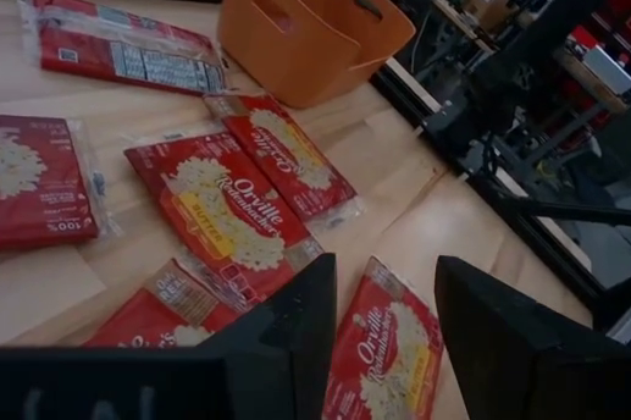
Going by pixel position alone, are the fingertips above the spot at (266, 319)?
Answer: yes
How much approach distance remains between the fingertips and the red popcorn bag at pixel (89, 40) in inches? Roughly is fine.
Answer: 11 in
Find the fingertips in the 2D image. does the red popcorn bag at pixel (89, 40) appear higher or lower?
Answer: higher
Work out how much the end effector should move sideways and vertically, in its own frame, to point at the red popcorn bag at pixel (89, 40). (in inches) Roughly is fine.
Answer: left by 10 in; up by 3 in
